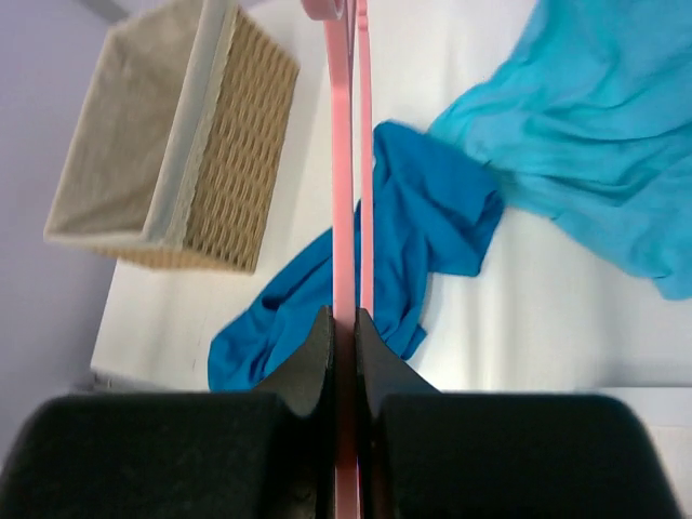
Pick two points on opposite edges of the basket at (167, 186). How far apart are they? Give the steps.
Actual size ≈ 30.6 cm
Edge pixels: (83, 106), (279, 156)
Apparent size = √((279 - 83)² + (156 - 106)²) = 202 px
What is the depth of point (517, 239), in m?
0.43
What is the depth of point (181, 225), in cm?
49.8
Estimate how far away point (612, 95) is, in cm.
38.2
